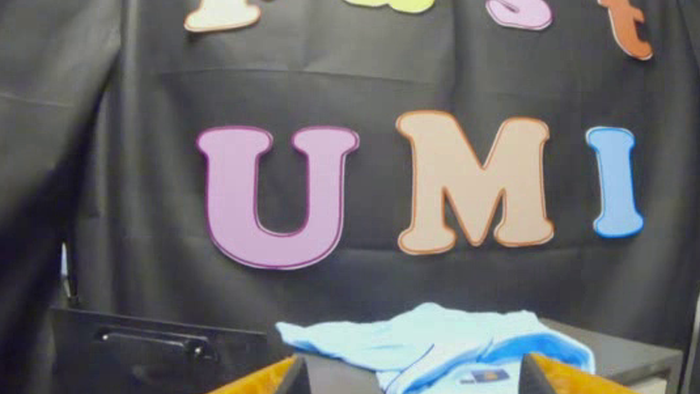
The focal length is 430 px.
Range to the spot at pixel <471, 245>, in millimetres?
Depth: 751 millimetres.
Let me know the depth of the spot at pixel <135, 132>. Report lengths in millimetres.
Looks like 735 millimetres.
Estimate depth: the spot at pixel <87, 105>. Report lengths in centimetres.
I'd estimate 68.3 centimetres.
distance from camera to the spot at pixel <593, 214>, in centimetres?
Somewhere near 79.2 centimetres.
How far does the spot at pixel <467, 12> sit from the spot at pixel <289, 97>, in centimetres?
About 45.1 centimetres apart.
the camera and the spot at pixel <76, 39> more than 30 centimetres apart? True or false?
True
